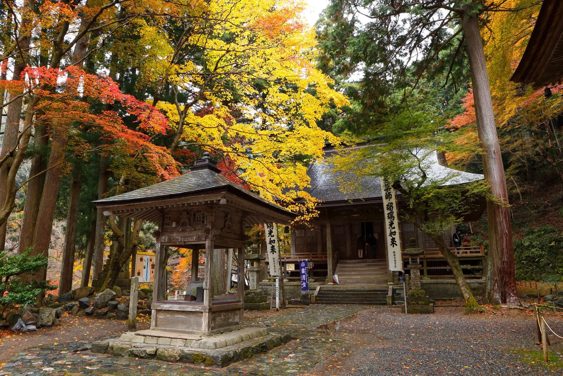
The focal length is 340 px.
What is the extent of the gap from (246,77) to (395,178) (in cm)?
632

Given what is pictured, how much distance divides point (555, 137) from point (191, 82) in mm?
20990

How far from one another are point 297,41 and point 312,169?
35.5 ft

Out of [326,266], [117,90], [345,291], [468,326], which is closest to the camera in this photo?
[468,326]

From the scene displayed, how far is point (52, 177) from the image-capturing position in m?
11.6

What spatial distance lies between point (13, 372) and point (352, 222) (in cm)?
1568

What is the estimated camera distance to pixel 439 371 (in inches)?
205

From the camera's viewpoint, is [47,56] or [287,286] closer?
[47,56]

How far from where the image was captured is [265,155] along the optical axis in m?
12.5

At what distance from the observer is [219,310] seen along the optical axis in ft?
23.2

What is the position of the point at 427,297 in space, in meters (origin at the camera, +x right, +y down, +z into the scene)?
(4.93, 3.70, 11.43)

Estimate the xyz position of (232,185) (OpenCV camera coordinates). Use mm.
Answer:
(-996, -57, 6852)

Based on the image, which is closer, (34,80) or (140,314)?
(34,80)

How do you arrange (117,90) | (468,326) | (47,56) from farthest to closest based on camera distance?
(47,56)
(117,90)
(468,326)

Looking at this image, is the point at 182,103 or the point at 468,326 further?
the point at 182,103

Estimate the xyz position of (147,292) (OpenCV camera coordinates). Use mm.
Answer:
(-6217, 4807, 15617)

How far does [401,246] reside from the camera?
618 inches

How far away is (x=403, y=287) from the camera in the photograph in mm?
12148

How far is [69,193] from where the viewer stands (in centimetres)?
1744

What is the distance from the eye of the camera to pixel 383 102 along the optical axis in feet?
46.7

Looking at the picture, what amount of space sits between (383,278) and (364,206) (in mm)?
3489

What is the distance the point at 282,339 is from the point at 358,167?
7294 mm

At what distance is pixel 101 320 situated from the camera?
418 inches
